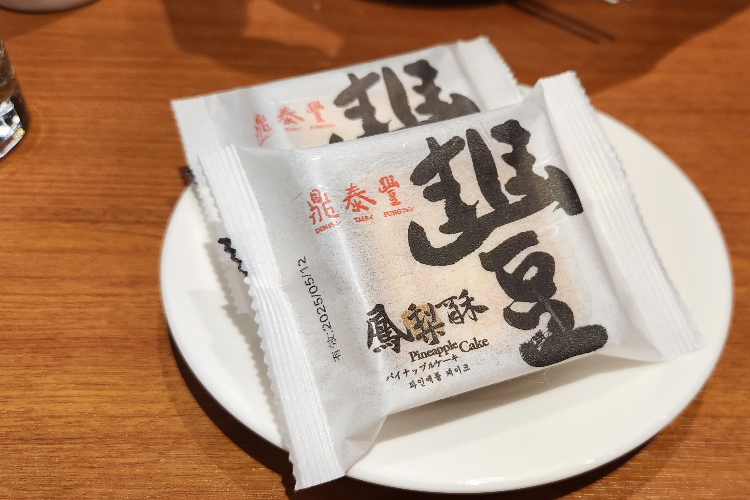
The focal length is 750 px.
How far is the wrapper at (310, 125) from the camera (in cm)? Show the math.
Edges: (197, 197), (521, 96)
Real size ≈ 10.2 cm
Size in the image = sqrt((521 - 197)^2 + (197 - 96)^2) = 339 px
Distance = focal length * real size / size in the image = 750 * 10.2 / 339 = 22.6 cm
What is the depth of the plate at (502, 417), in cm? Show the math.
Edges: (183, 359), (730, 259)
Real size ≈ 16.3 cm
Size in the image = sqrt((730 - 183)^2 + (359 - 259)^2) = 556 px
Distance = focal length * real size / size in the image = 750 * 16.3 / 556 = 22.0 cm
